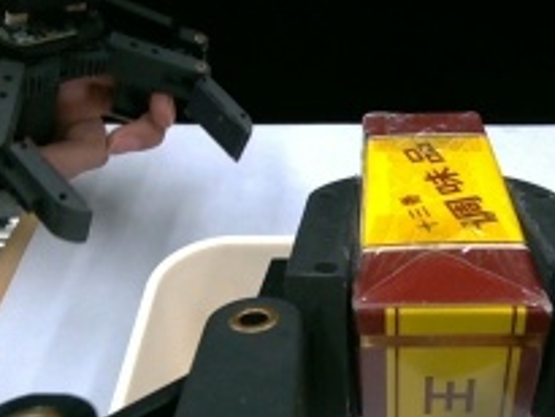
Find the distance between pixel column 274, row 328 and the box @ column 434, row 196. In centimetres, please. Answer in JSON.

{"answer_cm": 3.6}

What is the true 3D distance from pixel column 123, row 158 to pixel column 464, row 207, in centimetres? Answer in JSON.

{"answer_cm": 38.0}

